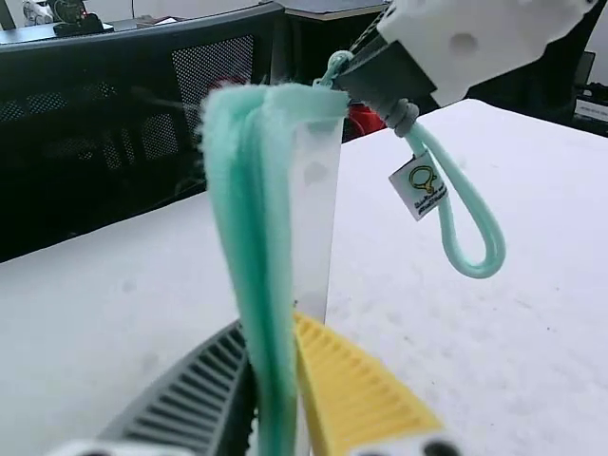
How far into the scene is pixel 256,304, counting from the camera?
That's 4.2 inches.
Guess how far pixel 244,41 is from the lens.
I'd say 23.9 inches.
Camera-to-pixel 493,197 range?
Estimated at 17.7 inches.
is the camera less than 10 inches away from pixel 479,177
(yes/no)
No.
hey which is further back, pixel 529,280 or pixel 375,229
Farther: pixel 375,229
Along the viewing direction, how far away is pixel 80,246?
18.0 inches, roughly.
